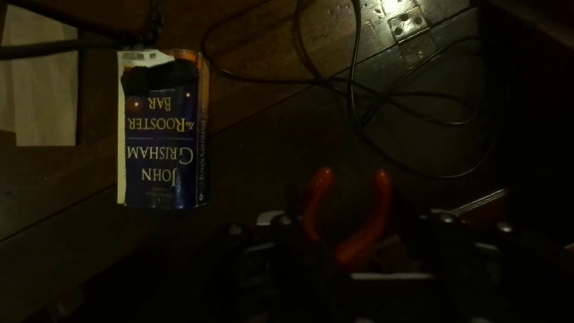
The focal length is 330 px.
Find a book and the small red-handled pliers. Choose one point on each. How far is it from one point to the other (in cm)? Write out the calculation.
Book: pixel (162, 76), depth ≈ 39.7 cm
Small red-handled pliers: pixel (361, 236), depth ≈ 18.3 cm
Offset across the image ≈ 24.1 cm
Depth offset = 39.7 - 18.3 = 21.4 cm
Distance = √(offset across the image² + depth offset²) = √(24.1² + 21.4²) = 32.2 cm
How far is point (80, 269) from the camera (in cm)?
46.4
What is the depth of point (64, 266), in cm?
46.4
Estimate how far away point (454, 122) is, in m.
0.412
